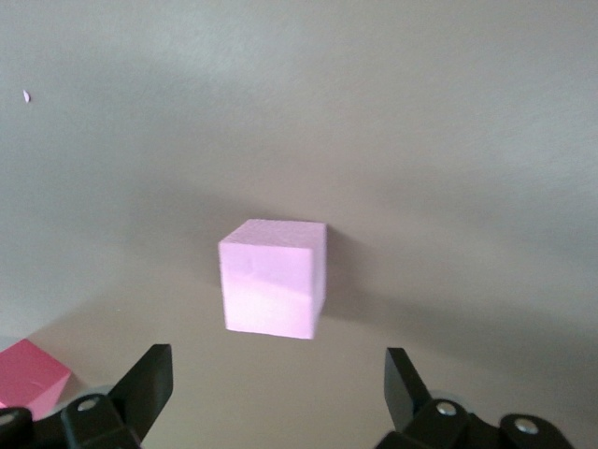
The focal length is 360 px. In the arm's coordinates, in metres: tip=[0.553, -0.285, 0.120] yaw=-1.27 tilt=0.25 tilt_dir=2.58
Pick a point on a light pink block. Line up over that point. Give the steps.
Light pink block: pixel (273, 261)
Where the gripper would land: (304, 302)
Offset right in the picture ≈ -0.019 m
Offset up in the picture ≈ 0.026 m
Picture right, in the arm's axes = (cos(yaw), sin(yaw)) = (cos(-1.27), sin(-1.27)) = (0.296, -0.955)
Picture up, in the arm's axes = (-sin(yaw), cos(yaw)) = (0.955, 0.296)
Move = offset right × picture right + offset up × picture up = -0.019 × (0.296, -0.955) + 0.026 × (0.955, 0.296) = (0.019, 0.026) m
Target = tip + move = (0.553, -0.285) + (0.019, 0.026) = (0.572, -0.259) m
Length of the move = √(0.019² + 0.026²) = 0.032 m
Lined up before the move (within 0.02 m)? 0.032 ≥ 0.02, so no
